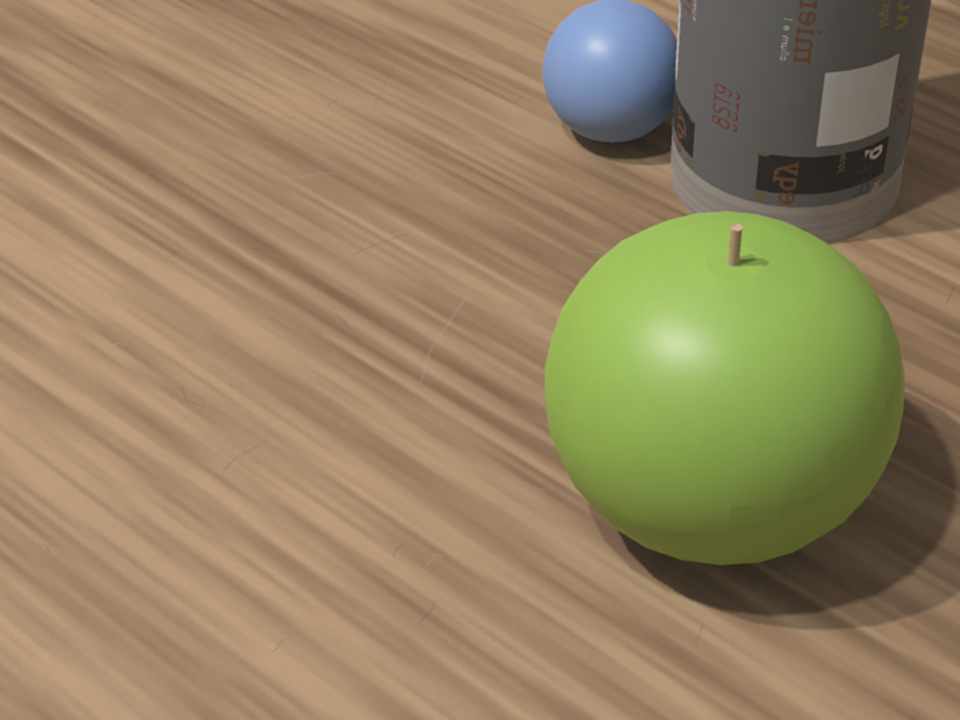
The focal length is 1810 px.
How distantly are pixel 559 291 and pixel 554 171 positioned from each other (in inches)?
2.15

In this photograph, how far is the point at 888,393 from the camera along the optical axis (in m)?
0.402

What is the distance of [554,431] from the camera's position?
1.379ft

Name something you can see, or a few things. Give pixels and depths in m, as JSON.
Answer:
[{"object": "ball", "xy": [611, 70], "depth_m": 0.528}]

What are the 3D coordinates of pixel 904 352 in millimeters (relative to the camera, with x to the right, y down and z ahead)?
(114, -2, 488)

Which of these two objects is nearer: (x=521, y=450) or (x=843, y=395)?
(x=843, y=395)

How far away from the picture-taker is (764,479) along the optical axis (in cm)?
39.0

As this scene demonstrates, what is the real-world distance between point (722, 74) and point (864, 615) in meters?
0.154

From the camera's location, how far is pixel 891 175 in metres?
0.519

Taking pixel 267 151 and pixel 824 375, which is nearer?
pixel 824 375

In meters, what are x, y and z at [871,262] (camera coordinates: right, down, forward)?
(0.111, -0.028, 0.515)

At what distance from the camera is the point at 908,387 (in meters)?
0.479

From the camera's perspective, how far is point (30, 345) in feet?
1.641

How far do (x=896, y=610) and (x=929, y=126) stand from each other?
0.631 feet

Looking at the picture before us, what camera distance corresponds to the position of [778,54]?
47.7cm

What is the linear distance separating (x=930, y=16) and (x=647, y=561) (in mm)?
257

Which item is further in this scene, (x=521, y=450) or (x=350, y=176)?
(x=350, y=176)

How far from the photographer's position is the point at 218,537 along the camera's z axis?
17.63 inches
